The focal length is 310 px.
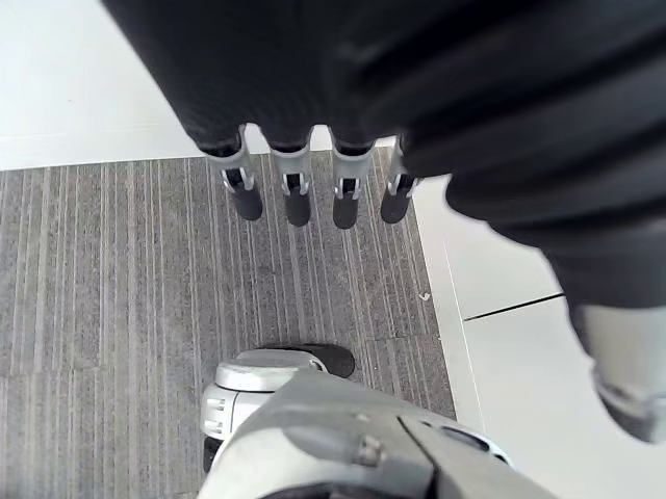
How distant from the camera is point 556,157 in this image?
75 mm

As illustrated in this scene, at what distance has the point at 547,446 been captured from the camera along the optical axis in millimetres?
368

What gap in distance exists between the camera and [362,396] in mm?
122

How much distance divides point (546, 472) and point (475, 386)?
158 millimetres

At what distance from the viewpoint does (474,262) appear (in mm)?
496

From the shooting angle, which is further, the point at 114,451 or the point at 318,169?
the point at 318,169

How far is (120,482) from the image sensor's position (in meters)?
0.468

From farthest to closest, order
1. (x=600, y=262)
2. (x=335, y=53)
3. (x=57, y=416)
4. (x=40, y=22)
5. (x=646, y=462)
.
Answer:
(x=57, y=416), (x=40, y=22), (x=646, y=462), (x=600, y=262), (x=335, y=53)

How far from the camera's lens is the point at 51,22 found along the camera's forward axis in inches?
15.41

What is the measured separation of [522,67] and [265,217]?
56.1 centimetres

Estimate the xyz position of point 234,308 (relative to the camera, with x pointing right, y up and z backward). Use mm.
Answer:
(-189, -85, -546)

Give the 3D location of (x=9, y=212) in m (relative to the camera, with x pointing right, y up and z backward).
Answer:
(-0.575, 0.080, -0.535)

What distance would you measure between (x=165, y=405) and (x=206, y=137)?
1.764 feet

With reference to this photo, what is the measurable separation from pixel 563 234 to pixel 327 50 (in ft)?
0.258

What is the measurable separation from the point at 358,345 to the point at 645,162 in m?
0.527

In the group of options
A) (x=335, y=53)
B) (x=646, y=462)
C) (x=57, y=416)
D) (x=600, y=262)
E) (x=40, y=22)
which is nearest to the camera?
(x=335, y=53)

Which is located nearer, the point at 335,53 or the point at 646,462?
the point at 335,53

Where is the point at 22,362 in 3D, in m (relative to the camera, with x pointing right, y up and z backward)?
(-0.503, -0.161, -0.486)

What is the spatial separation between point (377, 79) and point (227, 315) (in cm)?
53.3

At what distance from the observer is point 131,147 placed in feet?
1.961

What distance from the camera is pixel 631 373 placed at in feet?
0.370

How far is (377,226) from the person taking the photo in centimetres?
62.0

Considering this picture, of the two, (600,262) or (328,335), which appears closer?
(600,262)
